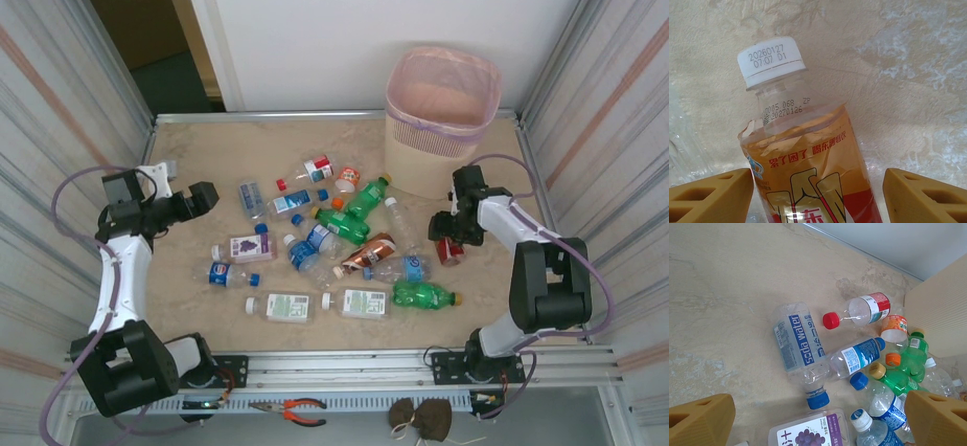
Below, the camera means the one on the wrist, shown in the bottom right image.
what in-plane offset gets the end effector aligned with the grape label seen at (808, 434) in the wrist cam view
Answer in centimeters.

Left 1 centimeter / down 15 centimeters

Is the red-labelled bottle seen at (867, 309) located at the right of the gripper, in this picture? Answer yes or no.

Yes

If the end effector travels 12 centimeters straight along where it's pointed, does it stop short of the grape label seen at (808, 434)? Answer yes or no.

No

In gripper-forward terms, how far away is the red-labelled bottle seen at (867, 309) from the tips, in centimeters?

Approx. 28 centimeters

